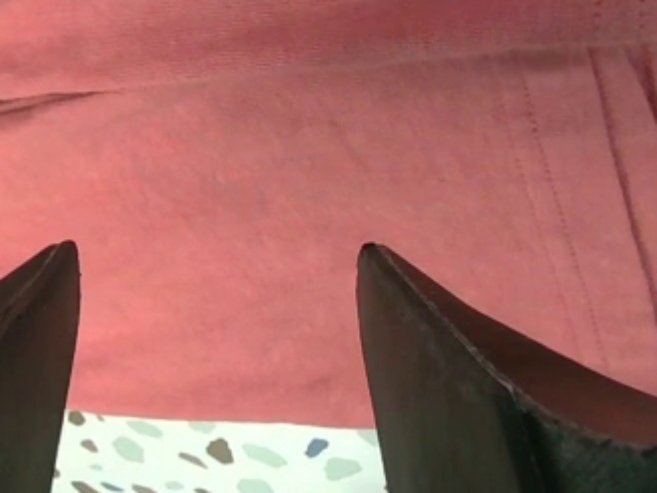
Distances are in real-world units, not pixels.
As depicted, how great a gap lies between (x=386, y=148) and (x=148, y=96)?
62 millimetres

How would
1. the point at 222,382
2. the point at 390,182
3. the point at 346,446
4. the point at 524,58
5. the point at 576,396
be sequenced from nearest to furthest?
the point at 576,396 < the point at 524,58 < the point at 390,182 < the point at 222,382 < the point at 346,446

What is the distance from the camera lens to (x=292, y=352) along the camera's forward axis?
25.4 cm

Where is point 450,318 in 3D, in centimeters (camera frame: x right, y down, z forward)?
(1.6, 0.9, 10.7)

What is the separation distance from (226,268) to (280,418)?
0.061 metres

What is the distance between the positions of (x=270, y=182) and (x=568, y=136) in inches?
2.90

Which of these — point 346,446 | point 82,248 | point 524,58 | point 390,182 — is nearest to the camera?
point 524,58

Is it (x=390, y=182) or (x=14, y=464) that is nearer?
(x=14, y=464)

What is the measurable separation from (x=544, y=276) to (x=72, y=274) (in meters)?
0.122

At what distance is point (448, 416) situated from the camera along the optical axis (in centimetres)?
9.4

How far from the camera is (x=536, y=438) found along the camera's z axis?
7.0 cm

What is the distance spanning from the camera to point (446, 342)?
9.9cm

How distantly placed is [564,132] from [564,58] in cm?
1.8

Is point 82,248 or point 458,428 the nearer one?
point 458,428

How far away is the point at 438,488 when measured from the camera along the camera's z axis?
9.9 centimetres

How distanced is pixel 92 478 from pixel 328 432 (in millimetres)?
153

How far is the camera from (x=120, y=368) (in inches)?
11.14

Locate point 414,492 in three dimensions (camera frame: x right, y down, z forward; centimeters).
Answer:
(1.1, 3.3, 11.1)

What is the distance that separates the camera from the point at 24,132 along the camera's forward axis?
210 millimetres

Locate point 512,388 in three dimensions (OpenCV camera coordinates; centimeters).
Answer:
(1.8, 1.4, 8.4)

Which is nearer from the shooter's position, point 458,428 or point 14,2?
point 458,428

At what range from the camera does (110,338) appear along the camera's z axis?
27.5cm

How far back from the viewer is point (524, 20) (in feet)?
0.521
